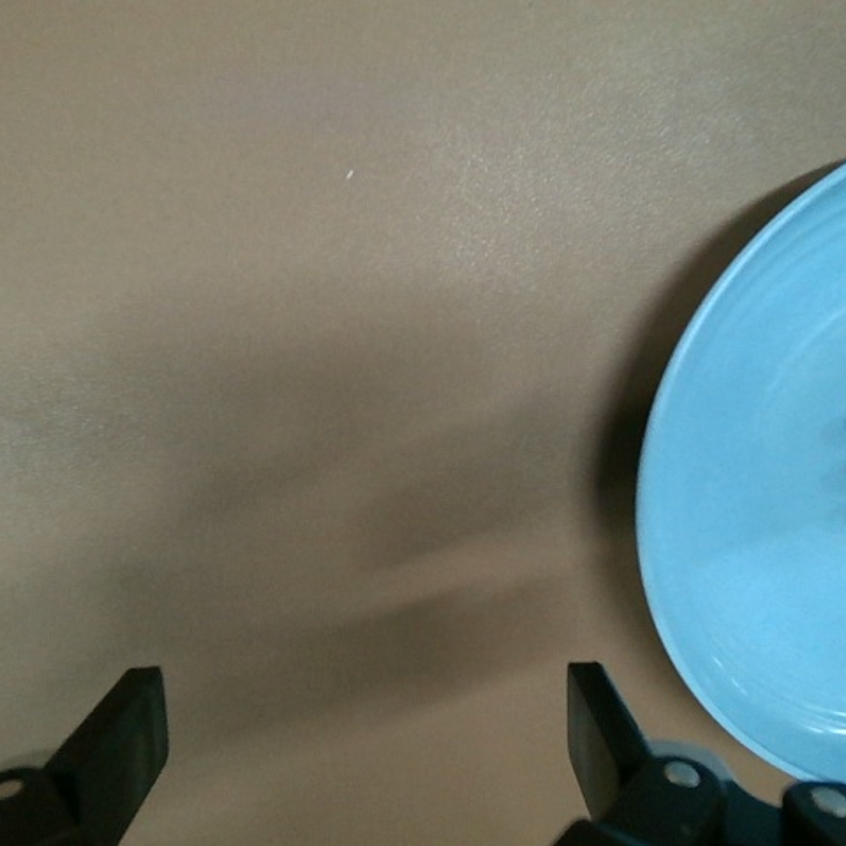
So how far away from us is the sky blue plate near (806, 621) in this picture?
Looks like 209 mm.
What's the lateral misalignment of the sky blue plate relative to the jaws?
Maybe 133 mm to the right.
